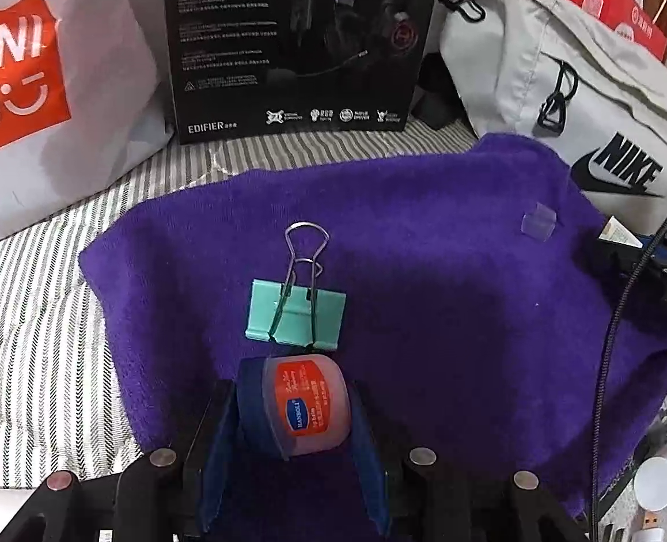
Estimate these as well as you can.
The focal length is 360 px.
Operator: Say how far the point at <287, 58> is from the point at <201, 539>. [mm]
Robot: 291 mm
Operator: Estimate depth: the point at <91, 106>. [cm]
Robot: 15.8 cm
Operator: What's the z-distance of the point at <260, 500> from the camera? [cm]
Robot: 11.0 cm
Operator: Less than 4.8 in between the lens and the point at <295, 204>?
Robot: No
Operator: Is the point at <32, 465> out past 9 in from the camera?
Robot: No
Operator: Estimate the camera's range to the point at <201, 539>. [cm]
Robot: 7.9 cm
